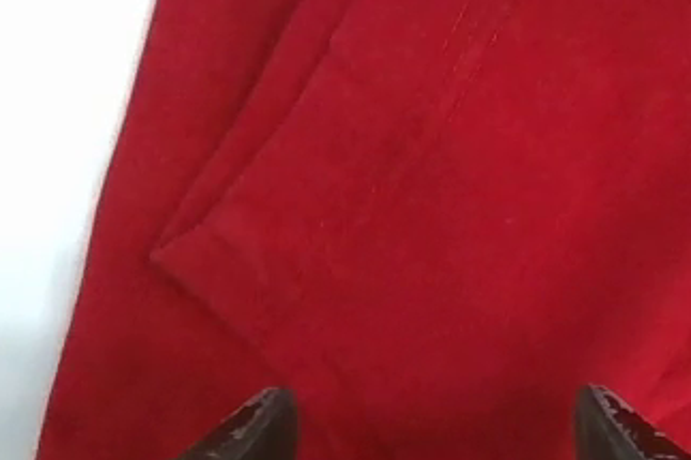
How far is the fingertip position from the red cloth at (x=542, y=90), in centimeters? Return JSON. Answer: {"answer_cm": 6.8}
